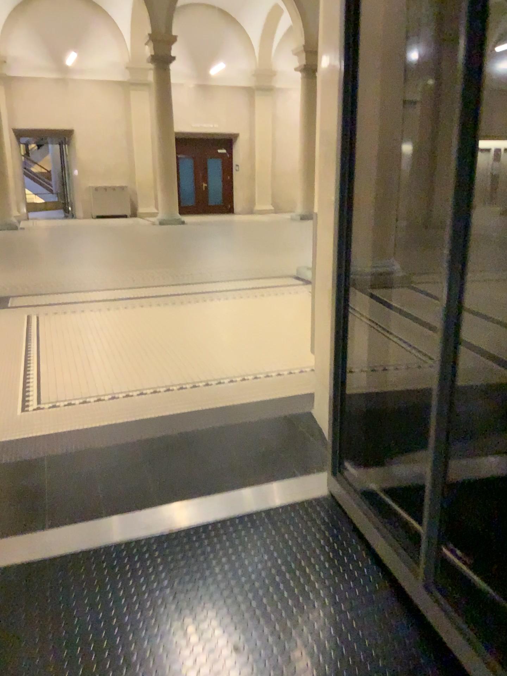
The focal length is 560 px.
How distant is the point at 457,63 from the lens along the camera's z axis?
4.94 ft

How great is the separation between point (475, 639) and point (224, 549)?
2.70 ft

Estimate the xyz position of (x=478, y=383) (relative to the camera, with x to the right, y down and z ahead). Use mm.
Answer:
(611, 142, 1522)

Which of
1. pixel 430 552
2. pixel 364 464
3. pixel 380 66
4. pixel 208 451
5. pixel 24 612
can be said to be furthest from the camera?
pixel 208 451

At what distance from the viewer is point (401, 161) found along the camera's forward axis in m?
1.83

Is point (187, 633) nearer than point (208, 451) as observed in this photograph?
Yes

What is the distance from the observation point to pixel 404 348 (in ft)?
6.12

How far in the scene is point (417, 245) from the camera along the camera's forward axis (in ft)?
5.73

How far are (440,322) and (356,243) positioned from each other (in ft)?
1.55

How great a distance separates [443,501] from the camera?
5.00ft

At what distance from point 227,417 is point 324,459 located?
0.72 m

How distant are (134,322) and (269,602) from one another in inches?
141

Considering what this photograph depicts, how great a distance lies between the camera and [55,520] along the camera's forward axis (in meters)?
2.06

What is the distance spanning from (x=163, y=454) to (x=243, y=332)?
2.11 metres

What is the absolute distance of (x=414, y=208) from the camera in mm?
1746

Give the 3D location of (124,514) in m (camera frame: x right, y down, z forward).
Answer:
(-0.47, 0.68, 2.07)

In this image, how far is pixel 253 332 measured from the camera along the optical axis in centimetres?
458

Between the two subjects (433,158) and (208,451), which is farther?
(208,451)

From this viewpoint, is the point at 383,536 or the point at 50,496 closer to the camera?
the point at 383,536

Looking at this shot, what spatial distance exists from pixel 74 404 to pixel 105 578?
1.54 meters

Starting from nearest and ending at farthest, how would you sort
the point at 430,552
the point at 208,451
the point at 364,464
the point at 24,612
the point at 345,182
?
the point at 430,552 < the point at 24,612 < the point at 345,182 < the point at 364,464 < the point at 208,451

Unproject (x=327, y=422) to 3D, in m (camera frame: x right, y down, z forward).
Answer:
(0.34, 0.41, 2.53)

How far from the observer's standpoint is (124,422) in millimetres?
2959
